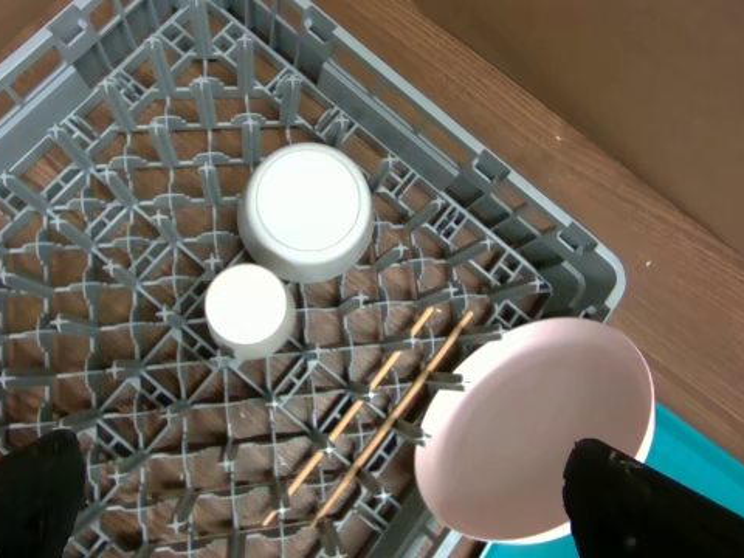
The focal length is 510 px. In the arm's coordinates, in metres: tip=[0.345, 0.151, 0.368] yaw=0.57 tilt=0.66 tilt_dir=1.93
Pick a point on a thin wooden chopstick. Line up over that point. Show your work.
Thin wooden chopstick: pixel (427, 315)
Spot straight below the gripper: (257, 393)
Gap right in the image ≈ 0.153 m
Gap up in the image ≈ 0.073 m
Image right, in the arm's axes = (cos(yaw), sin(yaw)) = (cos(0.57), sin(0.57)) = (0.842, 0.540)
Image up, in the arm's axes = (-sin(yaw), cos(yaw)) = (-0.540, 0.842)
Move = gap right · image right + gap up · image up = 0.153 · (0.842, 0.540) + 0.073 · (-0.540, 0.842) = (0.089, 0.144) m
New position = tip + move = (0.345, 0.151) + (0.089, 0.144) = (0.434, 0.295) m
Distance to move = √(0.089² + 0.144²) = 0.169 m
Lined up already (within 0.02 m)? 0.169 ≥ 0.02, so no
